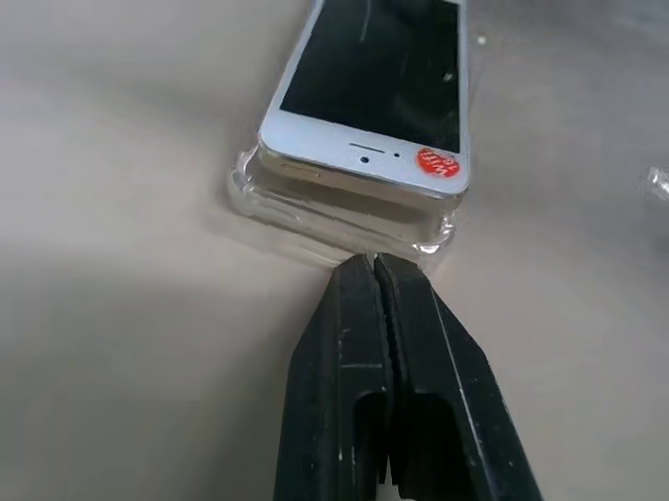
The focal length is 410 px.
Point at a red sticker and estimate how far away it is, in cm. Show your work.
Pixel: (438, 163)
Edge pixels: (416, 156), (457, 173)
Span in the image = √((457 − 416)² + (173 − 156)²) = 44 px
Actual span ≈ 1.2 cm
Depth = focal length × actual span / span in the image = 410 × 1.2 / 44 = 11.2 cm
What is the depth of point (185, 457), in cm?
7.7
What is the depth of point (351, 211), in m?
0.11
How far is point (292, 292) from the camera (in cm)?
10.0
